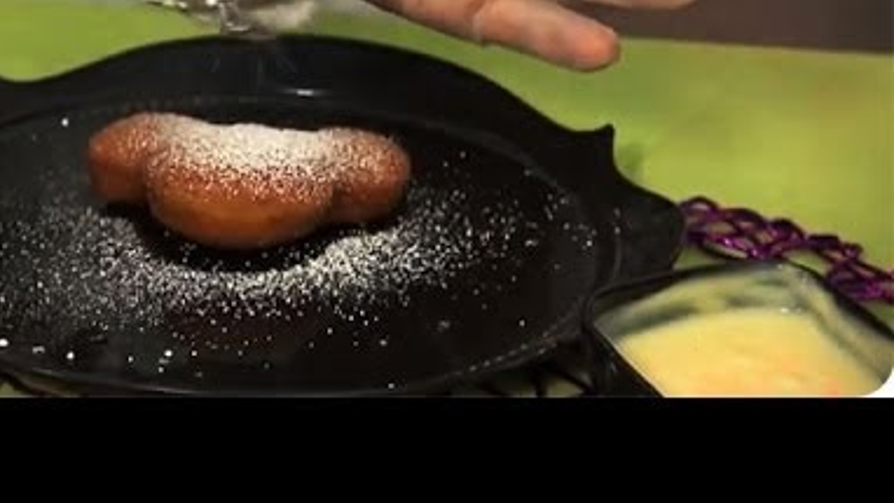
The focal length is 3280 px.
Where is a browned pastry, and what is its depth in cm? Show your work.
Position in the image: (246, 176)
Edges: (90, 167), (406, 188)
Size in pixels = √((406 − 90)² + (188 − 167)²) = 317 px
Physical size ≈ 10.1 cm
Depth = focal length × physical size / size in pixels = 3280 × 10.1 / 317 = 104.5 cm
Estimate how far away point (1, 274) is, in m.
1.031
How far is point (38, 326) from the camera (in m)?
1.011
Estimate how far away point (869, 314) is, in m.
1.010
